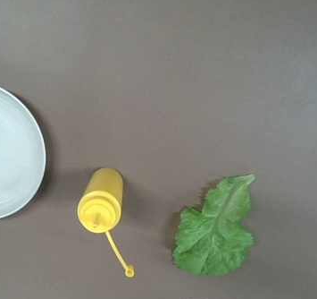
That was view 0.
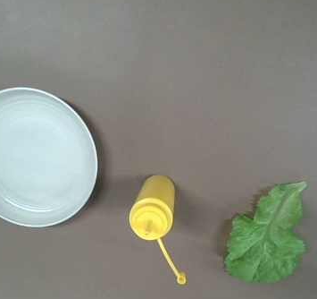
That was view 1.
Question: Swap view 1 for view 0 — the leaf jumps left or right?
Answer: left

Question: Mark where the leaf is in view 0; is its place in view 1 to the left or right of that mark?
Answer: right

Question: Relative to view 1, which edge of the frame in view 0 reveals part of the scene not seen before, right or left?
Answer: right

